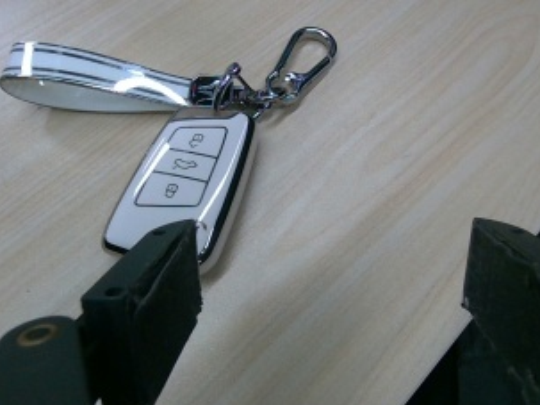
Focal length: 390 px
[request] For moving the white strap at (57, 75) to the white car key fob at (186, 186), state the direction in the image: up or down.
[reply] Down
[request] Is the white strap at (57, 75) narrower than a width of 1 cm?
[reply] No
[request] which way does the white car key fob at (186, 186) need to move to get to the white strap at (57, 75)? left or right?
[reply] Left
